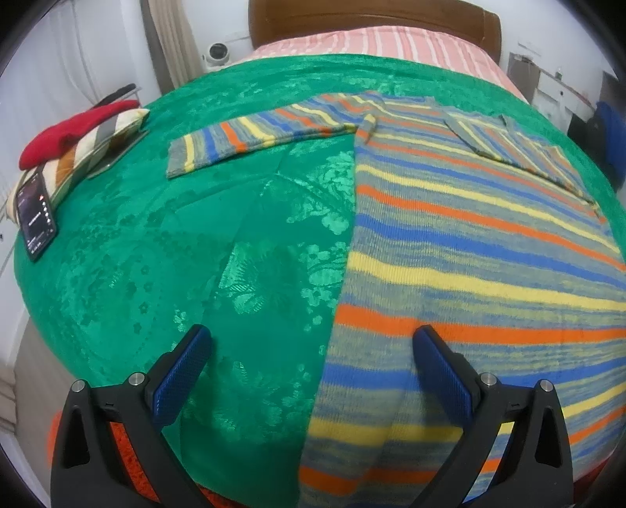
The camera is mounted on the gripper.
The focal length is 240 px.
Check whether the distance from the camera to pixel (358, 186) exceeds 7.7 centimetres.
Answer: Yes.
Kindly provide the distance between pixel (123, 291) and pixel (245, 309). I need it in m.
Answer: About 0.098 metres.
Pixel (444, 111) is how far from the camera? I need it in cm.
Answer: About 28.7 centimetres.
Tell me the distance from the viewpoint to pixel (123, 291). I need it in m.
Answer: About 0.132 metres.
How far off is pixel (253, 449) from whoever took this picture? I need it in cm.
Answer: About 8.0 centimetres.
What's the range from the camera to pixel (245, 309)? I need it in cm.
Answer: About 12.1 centimetres.
